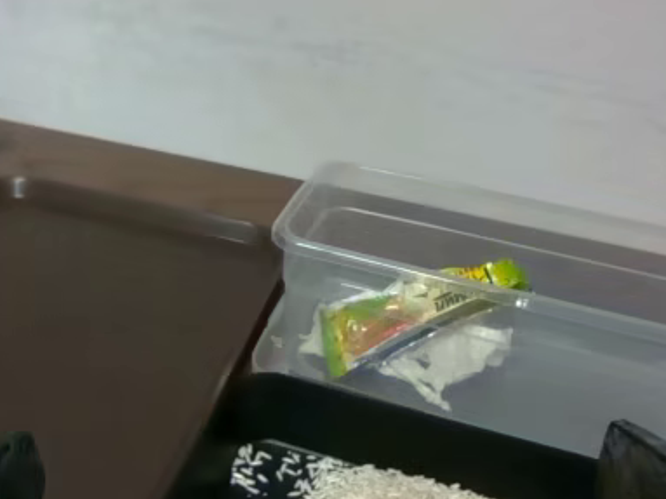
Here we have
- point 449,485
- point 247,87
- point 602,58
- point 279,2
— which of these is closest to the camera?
point 449,485

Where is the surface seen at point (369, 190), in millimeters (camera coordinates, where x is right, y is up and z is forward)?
(24, 39, 379)

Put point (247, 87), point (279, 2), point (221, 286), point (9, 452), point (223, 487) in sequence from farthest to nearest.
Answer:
point (247, 87), point (279, 2), point (221, 286), point (223, 487), point (9, 452)

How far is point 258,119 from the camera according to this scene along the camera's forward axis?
1.984 ft

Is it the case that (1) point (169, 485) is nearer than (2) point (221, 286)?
Yes

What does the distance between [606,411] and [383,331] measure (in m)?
0.143

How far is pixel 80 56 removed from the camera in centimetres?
61.7

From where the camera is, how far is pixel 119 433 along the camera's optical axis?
0.947ft

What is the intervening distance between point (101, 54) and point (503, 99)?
1.394 ft

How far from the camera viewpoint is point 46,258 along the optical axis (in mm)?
425

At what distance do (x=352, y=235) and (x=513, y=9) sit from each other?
0.914 ft

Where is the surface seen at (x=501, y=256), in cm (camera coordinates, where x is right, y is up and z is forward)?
(11.5, -0.5, 39.0)

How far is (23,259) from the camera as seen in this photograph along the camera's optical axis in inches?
16.48

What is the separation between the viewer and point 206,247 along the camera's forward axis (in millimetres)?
470

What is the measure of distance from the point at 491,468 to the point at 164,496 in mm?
159

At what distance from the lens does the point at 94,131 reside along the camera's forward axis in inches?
25.71

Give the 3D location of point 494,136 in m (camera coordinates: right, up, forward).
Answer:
(0.158, 0.110, 0.563)

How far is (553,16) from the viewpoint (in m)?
0.508

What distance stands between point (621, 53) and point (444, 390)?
361mm

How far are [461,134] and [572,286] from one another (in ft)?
0.753

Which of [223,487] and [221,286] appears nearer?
[223,487]

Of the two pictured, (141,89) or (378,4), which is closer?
(378,4)

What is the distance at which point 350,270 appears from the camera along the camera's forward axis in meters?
0.327
